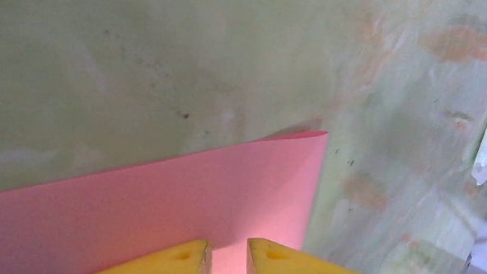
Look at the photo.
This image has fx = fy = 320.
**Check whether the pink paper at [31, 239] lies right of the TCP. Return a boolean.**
false

